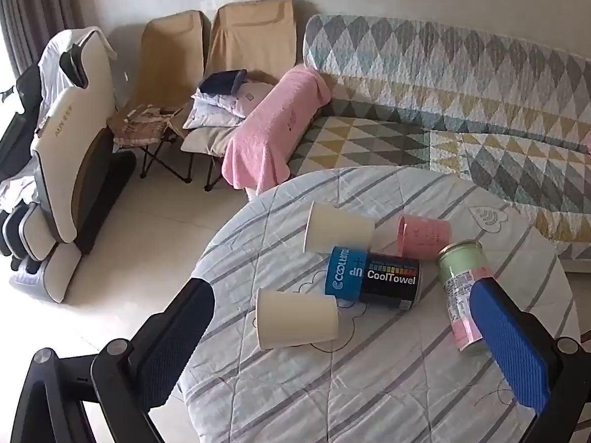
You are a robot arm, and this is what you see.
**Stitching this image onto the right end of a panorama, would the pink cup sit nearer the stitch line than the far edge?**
no

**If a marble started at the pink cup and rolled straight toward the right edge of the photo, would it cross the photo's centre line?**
no

